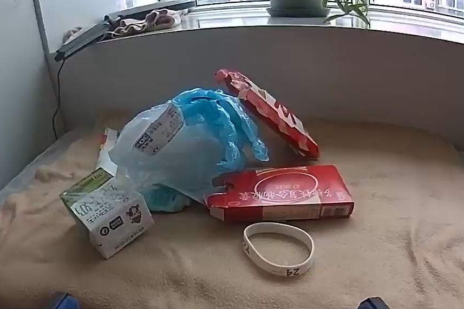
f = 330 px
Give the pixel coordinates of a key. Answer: I don't see the key anywhere in the frame.
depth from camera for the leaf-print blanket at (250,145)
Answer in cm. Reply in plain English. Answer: I can't see the leaf-print blanket here.
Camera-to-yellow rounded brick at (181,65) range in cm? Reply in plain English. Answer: I can't answer that: there isn't a yellow rounded brick in the photo.
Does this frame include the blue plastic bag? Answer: yes
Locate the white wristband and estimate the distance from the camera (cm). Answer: (278,247), 31.3 cm
